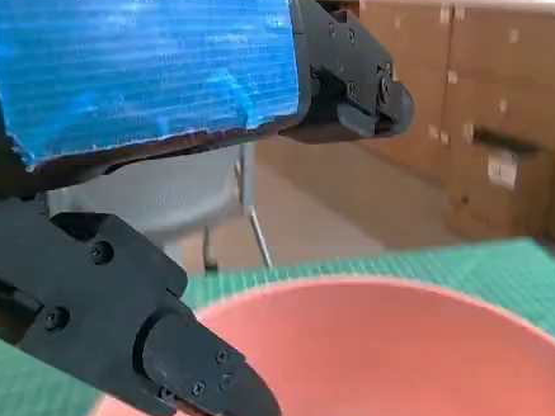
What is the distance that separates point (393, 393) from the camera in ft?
0.86

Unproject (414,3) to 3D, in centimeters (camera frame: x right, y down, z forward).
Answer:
(62.1, -92.8, 222.1)

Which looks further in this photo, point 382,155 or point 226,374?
point 382,155

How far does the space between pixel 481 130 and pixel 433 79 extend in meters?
0.41

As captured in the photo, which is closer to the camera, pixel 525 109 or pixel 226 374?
pixel 226 374

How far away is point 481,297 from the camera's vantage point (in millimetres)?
405

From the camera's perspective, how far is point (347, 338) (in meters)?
0.27

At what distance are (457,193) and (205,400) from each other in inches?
75.06

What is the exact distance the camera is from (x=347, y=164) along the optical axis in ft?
8.96

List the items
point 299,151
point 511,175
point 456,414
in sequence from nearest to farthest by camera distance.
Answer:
point 456,414 < point 511,175 < point 299,151

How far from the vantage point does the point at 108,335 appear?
0.10 metres

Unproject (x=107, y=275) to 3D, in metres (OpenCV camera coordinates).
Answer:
(-0.033, 0.013, 0.097)

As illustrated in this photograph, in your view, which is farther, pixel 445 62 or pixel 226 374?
pixel 445 62

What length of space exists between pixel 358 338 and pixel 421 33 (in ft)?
7.28

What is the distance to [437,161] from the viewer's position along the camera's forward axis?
89.55 inches

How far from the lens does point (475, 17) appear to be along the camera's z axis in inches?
76.31

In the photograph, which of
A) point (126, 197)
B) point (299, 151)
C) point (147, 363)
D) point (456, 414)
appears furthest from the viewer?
point (299, 151)

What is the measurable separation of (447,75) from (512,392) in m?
2.11

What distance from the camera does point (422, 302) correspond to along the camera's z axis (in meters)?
0.25

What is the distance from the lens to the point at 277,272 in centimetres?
45.3

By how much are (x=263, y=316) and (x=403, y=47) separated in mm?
2318

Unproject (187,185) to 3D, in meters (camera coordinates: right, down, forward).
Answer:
(-0.206, -0.051, 1.155)

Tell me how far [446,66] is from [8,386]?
6.987ft
